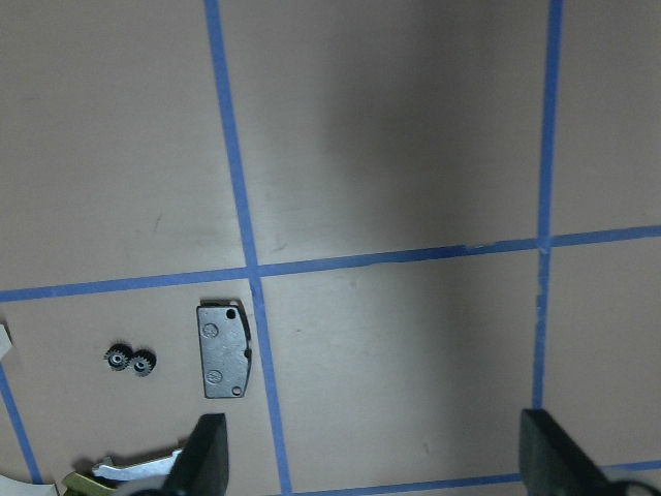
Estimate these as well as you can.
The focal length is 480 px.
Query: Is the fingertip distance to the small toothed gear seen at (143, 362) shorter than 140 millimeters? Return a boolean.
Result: False
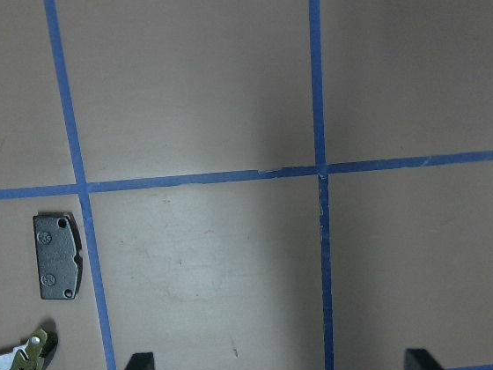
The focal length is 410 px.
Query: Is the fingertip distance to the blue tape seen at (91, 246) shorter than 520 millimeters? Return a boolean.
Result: True
